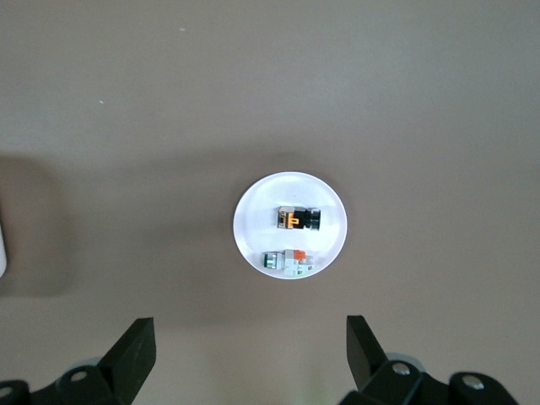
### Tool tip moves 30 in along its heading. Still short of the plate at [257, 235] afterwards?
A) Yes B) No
B

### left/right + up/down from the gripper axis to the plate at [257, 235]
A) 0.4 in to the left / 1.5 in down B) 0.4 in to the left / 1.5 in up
A

